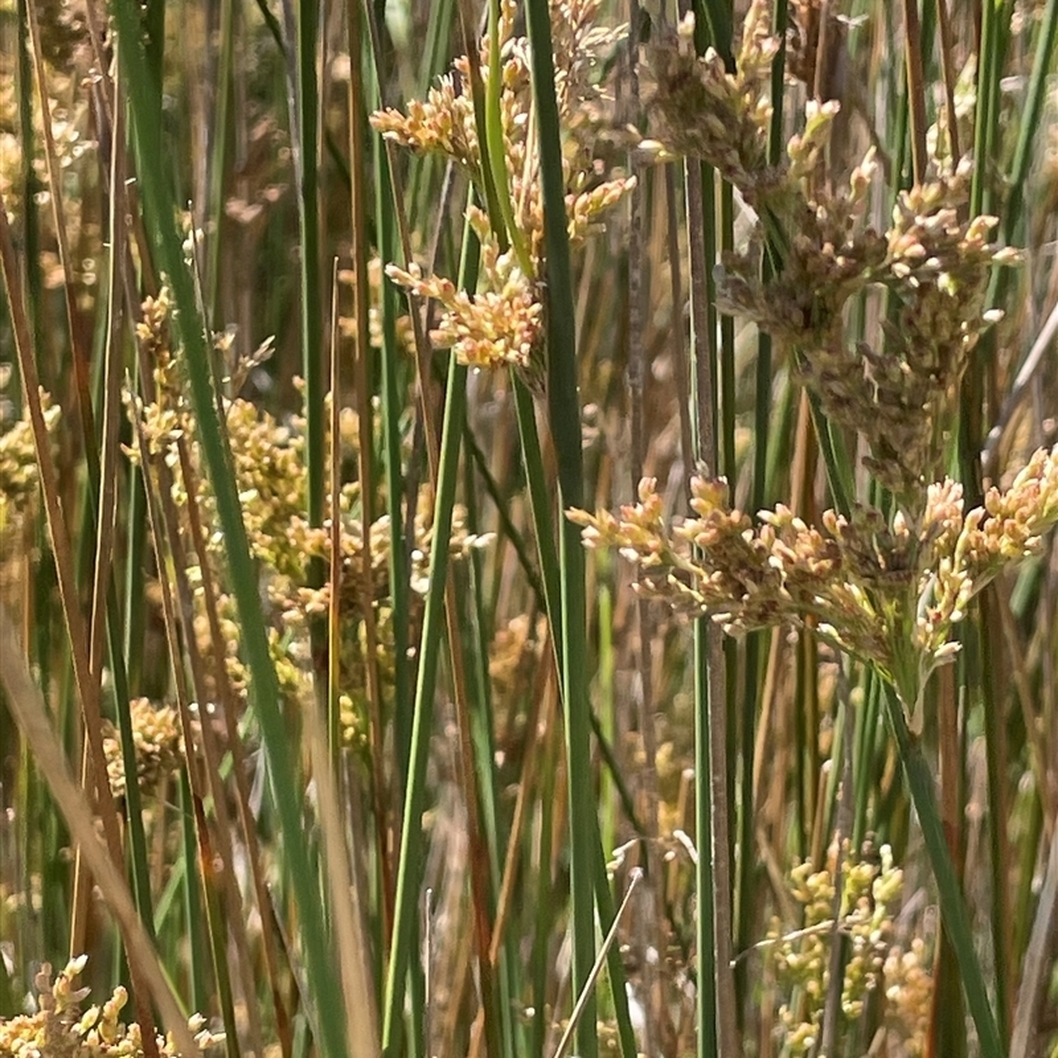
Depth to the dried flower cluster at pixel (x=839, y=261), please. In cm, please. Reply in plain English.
In camera coordinates, the dried flower cluster at pixel (x=839, y=261) has a depth of 38.5 centimetres.

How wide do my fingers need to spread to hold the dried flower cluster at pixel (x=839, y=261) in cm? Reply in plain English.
The dried flower cluster at pixel (x=839, y=261) is roughly 4.9 centimetres across.

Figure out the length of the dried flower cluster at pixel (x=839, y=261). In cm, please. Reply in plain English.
Physically, the dried flower cluster at pixel (x=839, y=261) is about 9.0 centimetres in length.

